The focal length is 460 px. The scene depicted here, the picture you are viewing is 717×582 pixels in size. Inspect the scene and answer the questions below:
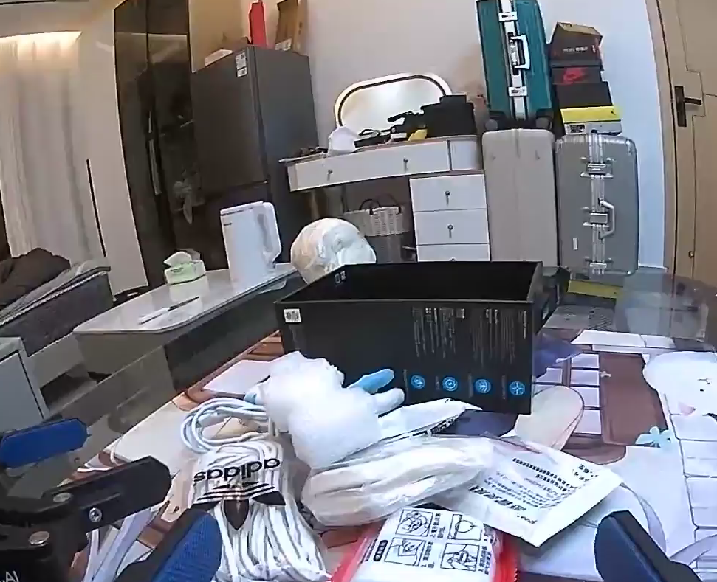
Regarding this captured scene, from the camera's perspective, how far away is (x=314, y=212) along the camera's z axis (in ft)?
8.263

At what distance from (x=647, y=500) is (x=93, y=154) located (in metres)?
3.831

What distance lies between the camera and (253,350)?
0.454 metres

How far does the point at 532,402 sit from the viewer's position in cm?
28.0

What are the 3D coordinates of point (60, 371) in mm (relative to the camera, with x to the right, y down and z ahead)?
(-1261, 257, 1586)

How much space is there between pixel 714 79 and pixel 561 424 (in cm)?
244.3

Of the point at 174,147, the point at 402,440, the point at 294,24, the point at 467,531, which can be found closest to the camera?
the point at 467,531

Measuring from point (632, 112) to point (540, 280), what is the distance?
7.182 ft

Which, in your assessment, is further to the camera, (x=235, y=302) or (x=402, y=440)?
(x=235, y=302)

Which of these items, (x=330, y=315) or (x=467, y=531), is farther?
(x=330, y=315)

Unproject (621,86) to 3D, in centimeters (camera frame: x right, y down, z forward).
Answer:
(125.1, -111.8, 185.2)

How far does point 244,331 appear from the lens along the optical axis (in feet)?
1.787

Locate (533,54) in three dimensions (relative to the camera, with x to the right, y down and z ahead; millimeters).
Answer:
(697, -1068, 1669)

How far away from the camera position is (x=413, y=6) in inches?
86.45

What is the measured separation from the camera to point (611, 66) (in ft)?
6.049

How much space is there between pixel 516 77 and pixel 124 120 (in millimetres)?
2606

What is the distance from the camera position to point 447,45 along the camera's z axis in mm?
2186

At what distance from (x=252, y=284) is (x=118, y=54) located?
274.9 centimetres

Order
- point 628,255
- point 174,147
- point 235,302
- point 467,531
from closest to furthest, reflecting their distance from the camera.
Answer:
point 467,531 < point 235,302 < point 628,255 < point 174,147

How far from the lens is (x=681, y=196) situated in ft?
6.097

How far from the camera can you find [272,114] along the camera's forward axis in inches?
92.43

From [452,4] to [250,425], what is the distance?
2555 mm
